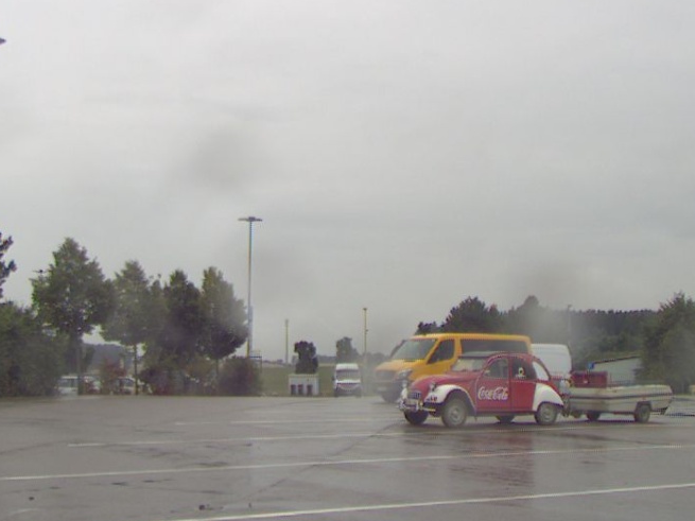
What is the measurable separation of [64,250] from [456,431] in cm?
2020

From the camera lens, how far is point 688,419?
22.7 m

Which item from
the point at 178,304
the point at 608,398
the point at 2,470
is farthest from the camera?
the point at 178,304

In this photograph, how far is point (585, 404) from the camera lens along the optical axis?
984 inches

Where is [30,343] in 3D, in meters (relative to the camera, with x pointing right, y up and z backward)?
(-10.17, -2.51, -32.44)

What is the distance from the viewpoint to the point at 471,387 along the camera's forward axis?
21567mm

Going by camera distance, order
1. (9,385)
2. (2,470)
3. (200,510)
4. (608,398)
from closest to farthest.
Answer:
(200,510)
(2,470)
(608,398)
(9,385)

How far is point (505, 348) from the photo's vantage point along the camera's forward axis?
2220 centimetres

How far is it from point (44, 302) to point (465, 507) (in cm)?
2638

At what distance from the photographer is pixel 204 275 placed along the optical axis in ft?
180

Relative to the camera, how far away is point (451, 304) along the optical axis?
188 feet

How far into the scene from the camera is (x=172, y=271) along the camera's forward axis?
4917 centimetres

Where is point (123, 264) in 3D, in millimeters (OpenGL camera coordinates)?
(-9360, -176, -42887)

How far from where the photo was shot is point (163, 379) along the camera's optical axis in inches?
1775

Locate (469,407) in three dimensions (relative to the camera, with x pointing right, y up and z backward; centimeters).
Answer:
(246, -293, -2157)

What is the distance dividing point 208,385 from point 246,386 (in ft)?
22.6

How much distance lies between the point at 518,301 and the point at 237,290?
16.4 m

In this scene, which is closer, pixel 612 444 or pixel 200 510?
pixel 200 510

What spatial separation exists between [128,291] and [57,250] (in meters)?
5.43

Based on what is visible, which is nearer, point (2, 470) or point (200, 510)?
point (200, 510)

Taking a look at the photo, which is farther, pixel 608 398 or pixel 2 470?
pixel 608 398

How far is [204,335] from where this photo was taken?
5376 centimetres

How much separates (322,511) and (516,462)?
43.5ft
